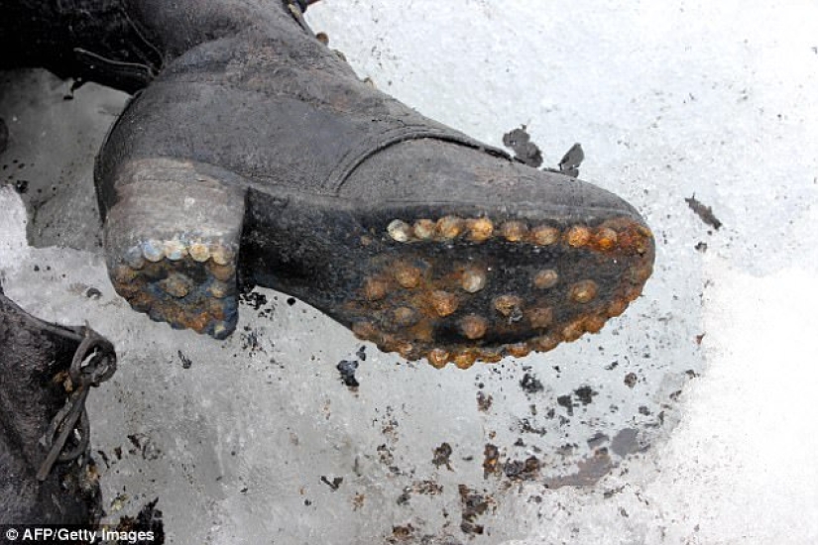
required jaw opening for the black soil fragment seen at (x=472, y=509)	1.4 centimeters
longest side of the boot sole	24.7 centimeters
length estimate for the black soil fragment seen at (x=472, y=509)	2.6 centimeters
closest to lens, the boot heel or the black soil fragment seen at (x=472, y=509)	the boot heel
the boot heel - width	6.4 centimeters
